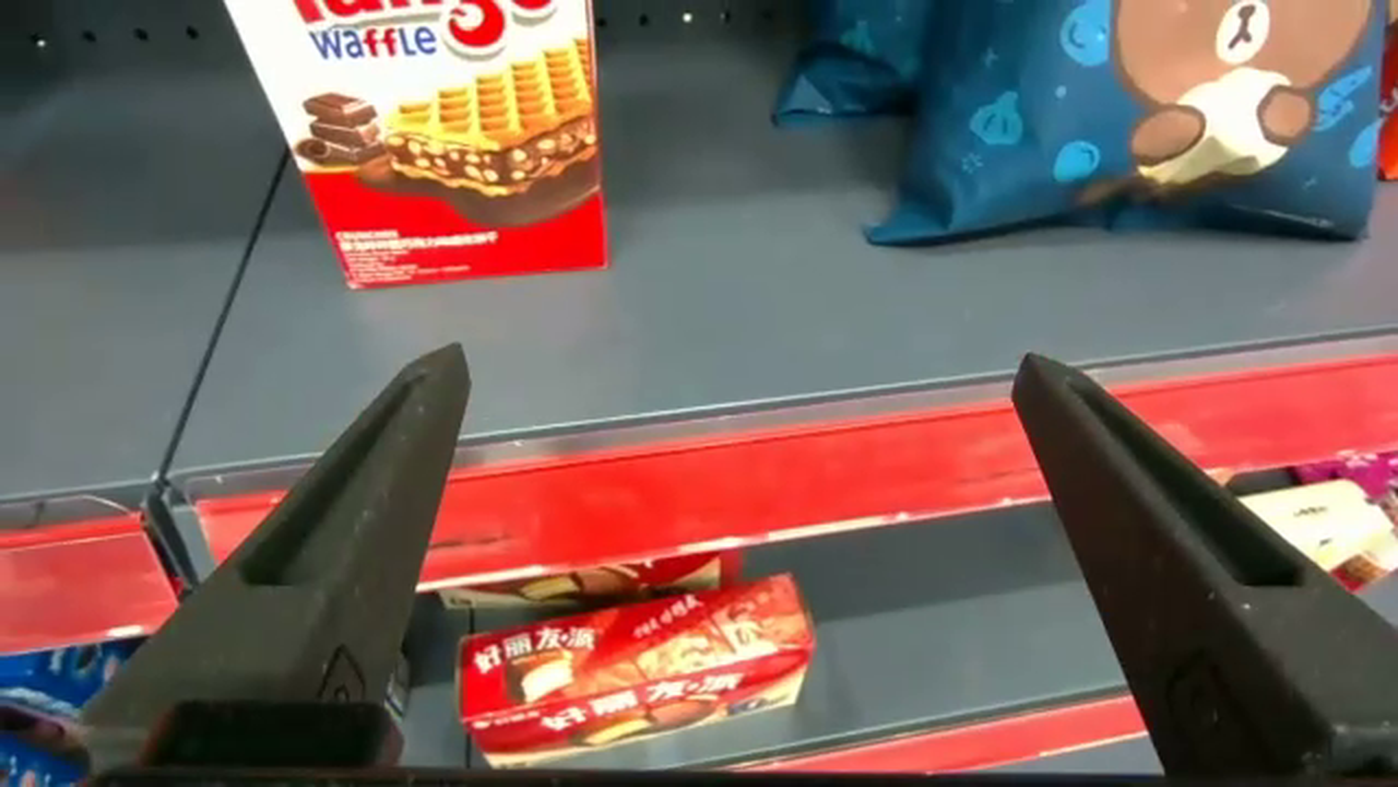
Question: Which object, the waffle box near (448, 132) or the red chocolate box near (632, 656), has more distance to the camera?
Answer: I'd go with the red chocolate box.

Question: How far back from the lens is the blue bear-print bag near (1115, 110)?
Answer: I'd say 24.6 cm.

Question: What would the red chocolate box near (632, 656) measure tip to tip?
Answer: close to 23.7 cm

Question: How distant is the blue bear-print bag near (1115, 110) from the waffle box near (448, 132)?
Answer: Estimated: 22.4 cm.

